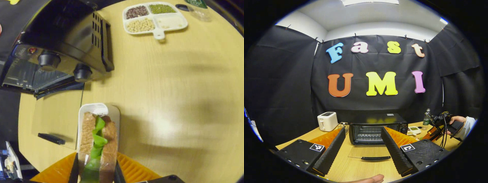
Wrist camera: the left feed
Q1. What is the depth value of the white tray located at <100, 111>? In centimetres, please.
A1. approximately 22.9cm

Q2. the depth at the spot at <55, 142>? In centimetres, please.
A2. approximately 23.7cm

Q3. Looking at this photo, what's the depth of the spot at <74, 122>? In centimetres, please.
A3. approximately 29.4cm

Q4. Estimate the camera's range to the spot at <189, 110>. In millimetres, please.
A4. approximately 183mm

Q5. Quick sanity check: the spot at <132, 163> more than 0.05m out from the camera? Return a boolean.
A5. true

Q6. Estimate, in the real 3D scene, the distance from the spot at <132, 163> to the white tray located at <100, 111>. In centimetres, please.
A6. approximately 14.4cm

